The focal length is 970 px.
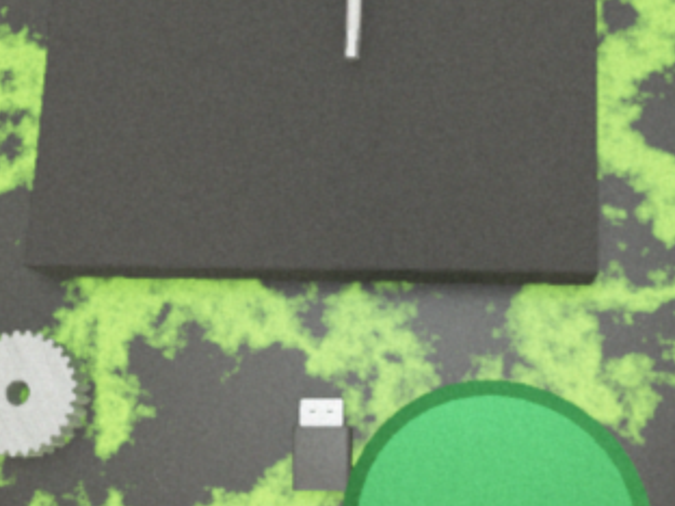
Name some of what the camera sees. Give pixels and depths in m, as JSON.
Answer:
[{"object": "gear", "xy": [5, 388], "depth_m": 0.341}, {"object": "plug", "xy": [321, 448], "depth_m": 0.327}]

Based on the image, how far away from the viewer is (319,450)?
32.6cm

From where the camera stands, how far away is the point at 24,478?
1.133 feet

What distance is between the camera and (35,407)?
1.108 feet

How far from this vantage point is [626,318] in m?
0.332

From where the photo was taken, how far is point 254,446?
0.338m

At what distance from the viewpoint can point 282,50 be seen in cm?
34.8
